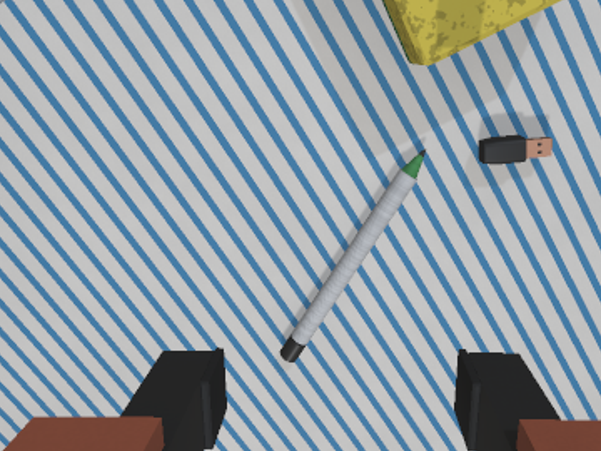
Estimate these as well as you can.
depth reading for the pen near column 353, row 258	230 mm.
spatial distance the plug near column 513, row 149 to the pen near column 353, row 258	86 mm.
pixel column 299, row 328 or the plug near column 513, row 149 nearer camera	The plug near column 513, row 149.
